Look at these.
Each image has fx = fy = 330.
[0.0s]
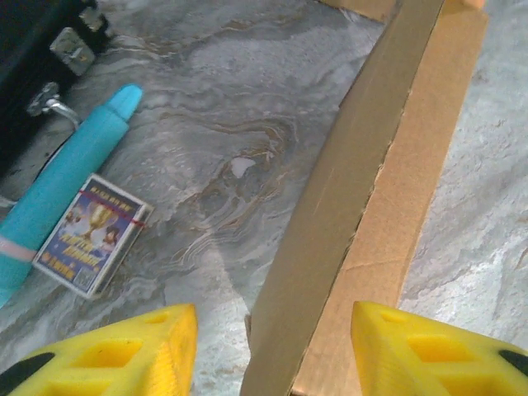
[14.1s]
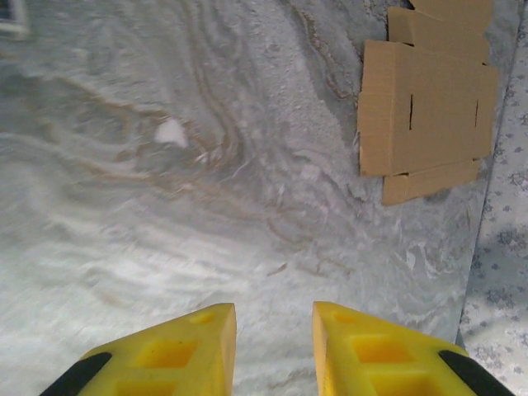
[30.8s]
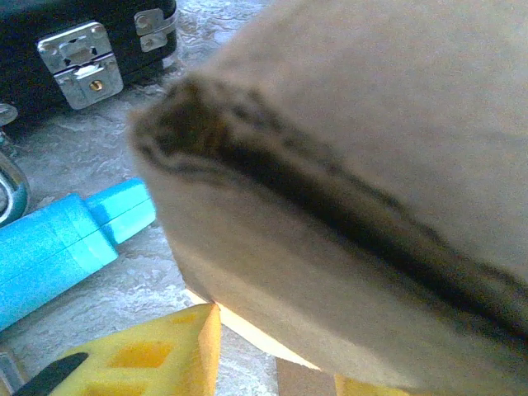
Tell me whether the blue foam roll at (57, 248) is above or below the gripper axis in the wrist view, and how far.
6 millimeters up

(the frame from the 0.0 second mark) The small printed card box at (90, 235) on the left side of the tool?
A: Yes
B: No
A

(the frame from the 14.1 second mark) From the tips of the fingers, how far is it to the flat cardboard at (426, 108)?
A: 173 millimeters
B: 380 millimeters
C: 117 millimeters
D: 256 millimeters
B

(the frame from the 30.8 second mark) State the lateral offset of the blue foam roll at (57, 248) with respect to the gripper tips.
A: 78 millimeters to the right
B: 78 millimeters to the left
B

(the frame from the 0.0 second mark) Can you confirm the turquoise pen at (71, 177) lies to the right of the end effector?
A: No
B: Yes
A

